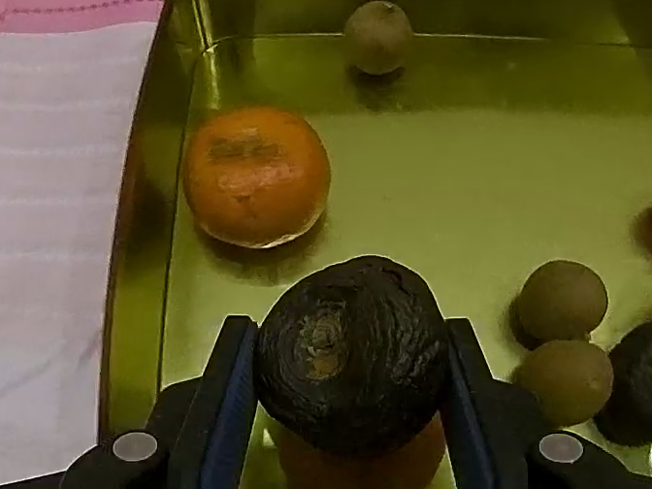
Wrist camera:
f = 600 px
the orange at x=257, y=171 measured width ... 0.041 meters.
real distance the gold tray at x=560, y=83 to the orange at x=257, y=171 ... 0.127 meters.
the dark wrinkled fruit at x=354, y=342 distance from viewpoint ... 0.103 meters.
